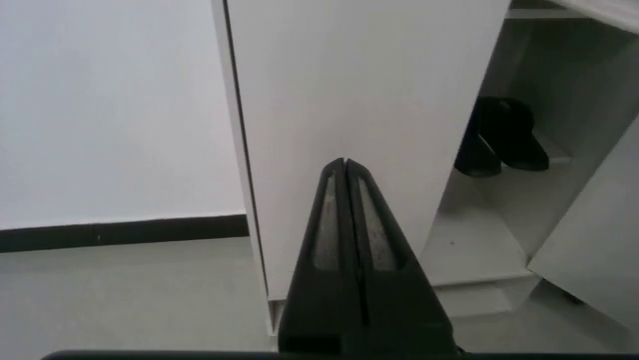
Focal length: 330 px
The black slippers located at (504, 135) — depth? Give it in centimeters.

about 54.3 centimeters

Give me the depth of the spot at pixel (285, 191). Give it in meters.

about 0.407 meters

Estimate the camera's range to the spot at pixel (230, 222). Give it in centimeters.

about 81.5 centimeters

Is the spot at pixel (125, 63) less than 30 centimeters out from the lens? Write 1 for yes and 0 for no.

0

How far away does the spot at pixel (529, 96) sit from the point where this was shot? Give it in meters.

about 0.622 meters

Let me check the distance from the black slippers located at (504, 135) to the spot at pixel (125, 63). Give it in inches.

about 26.0 inches

